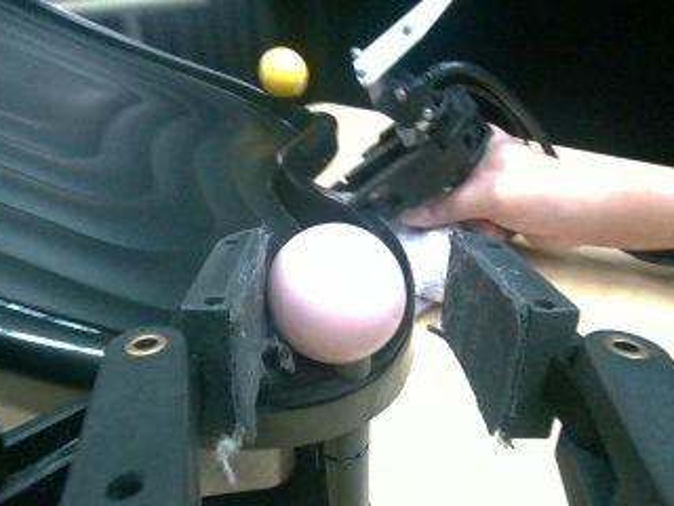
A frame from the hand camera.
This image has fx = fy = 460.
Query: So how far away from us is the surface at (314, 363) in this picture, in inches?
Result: Approximately 4.0 in.
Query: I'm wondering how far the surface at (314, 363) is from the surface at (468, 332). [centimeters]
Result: Roughly 3.4 cm in a straight line.
